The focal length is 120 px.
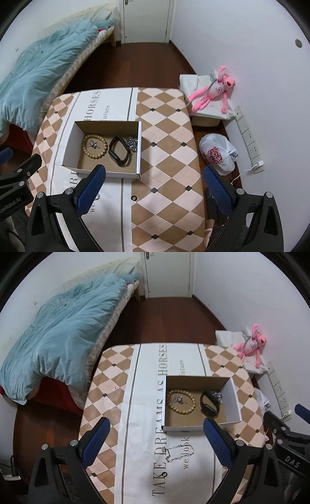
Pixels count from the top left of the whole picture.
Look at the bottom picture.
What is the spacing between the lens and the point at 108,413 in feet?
1.02

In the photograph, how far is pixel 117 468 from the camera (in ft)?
0.76

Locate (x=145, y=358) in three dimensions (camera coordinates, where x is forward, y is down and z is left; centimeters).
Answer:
(40.8, -8.9, 3.4)

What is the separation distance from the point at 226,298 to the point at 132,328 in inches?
46.21

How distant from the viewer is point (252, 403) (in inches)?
11.44

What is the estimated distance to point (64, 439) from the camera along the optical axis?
2.143 feet

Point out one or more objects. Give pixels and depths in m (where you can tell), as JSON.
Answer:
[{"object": "box", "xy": [201, 427]}, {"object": "bed", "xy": [64, 329], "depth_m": 0.325}, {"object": "silver chain", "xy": [179, 451]}]

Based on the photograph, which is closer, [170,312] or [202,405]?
[202,405]

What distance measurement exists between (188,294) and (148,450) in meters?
2.58

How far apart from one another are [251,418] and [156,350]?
403mm

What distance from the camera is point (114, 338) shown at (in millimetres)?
1223

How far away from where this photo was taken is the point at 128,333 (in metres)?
1.25

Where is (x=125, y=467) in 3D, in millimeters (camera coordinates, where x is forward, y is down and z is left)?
(233, 206, 74)

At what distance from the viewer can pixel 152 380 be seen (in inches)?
14.21

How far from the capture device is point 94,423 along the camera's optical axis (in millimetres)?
295

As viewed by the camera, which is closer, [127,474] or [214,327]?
[127,474]

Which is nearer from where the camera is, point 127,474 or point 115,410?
point 127,474

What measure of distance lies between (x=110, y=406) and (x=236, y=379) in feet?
1.38
